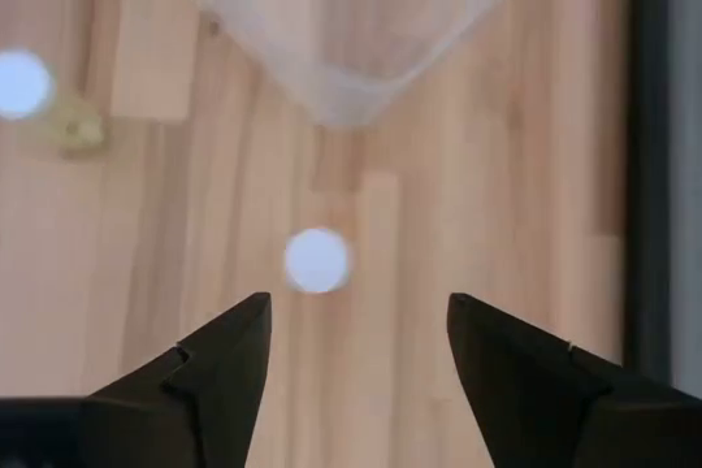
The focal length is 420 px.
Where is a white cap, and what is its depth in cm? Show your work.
Pixel: (17, 85)
Edge pixels: (16, 50), (16, 118)
Size in pixels = 118 - 50 = 68 px
Real size ≈ 2.7 cm
Depth = focal length · real size / size in pixels = 420 · 2.7 / 68 = 16.7 cm
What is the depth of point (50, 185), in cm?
22.2
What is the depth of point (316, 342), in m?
0.226
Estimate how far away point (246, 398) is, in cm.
8.2
